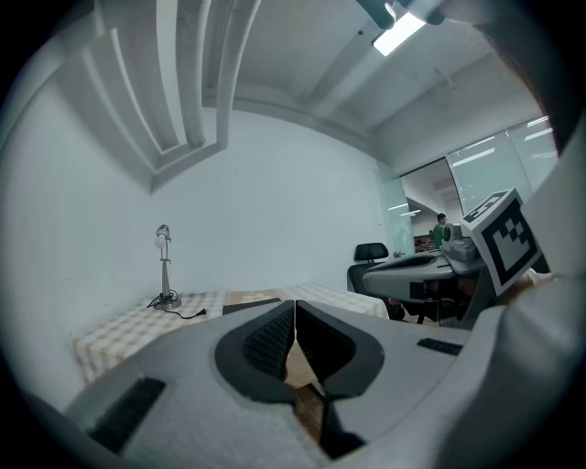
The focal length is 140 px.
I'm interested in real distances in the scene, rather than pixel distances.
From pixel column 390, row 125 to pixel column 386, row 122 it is 11 centimeters.
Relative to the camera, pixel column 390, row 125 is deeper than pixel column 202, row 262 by 120 centimeters.
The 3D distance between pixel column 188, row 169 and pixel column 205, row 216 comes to 40 centimeters.
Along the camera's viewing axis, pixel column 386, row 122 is 205 centimeters out.
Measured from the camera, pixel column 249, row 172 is 102 centimeters away.
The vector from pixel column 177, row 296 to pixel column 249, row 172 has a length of 98 centimeters.
